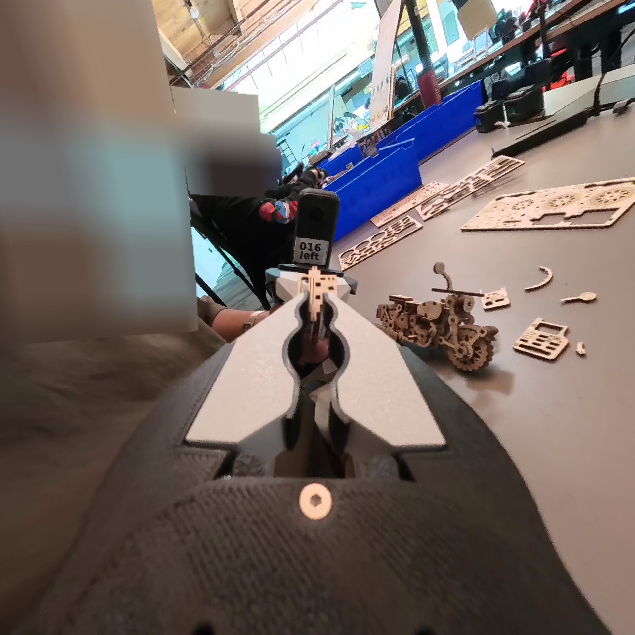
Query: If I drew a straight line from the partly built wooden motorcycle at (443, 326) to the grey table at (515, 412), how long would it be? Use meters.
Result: 0.083m or so.
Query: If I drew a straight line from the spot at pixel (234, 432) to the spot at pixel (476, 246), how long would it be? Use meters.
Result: 0.384m or so.
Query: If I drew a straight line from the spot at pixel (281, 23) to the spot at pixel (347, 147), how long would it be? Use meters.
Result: 5.172m or so.
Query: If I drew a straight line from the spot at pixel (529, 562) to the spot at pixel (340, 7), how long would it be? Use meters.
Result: 7.112m or so.
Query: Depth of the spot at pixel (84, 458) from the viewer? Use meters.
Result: Maybe 0.156m.
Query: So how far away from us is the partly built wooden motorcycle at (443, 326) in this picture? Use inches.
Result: It's 9.3in away.
